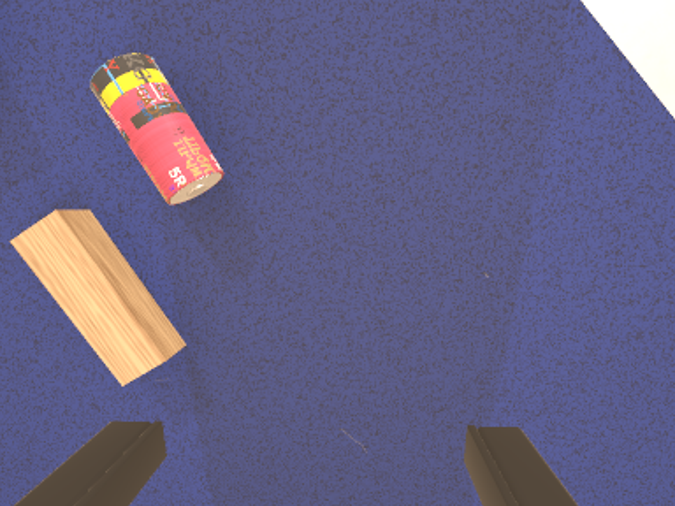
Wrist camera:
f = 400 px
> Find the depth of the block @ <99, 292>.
The camera is 0.214m from the block @ <99, 292>.
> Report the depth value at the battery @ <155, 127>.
Roughly 0.200m.
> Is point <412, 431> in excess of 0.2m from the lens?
Yes
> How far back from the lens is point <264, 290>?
Somewhere near 0.238m.
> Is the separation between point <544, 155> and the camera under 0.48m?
Yes
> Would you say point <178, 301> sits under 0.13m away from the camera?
No
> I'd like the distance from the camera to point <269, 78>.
Roughly 0.227m.
